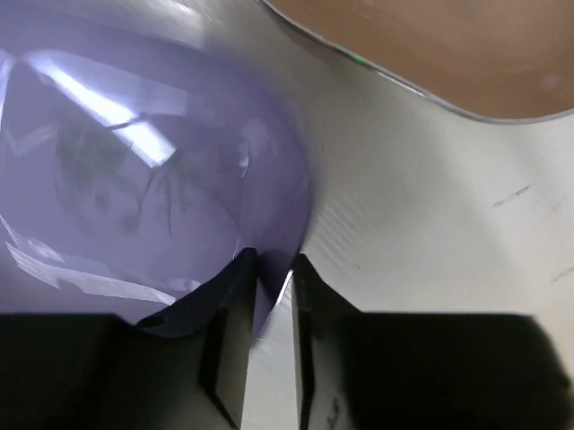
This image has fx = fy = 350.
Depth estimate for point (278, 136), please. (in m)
Seen from the camera, point (278, 136) lies at a depth of 0.137m.
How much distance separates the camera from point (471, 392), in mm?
From the viewpoint of this photo, point (471, 392) is 30mm away.
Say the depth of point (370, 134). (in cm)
Relative to the camera, point (370, 134) sits at a depth of 13.9cm.
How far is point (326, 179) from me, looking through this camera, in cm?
The range from the camera to point (326, 179) is 14.8cm.
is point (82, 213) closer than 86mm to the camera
No.
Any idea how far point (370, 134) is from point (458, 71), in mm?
The distance separating point (370, 134) and point (458, 71) is roughly 40mm.
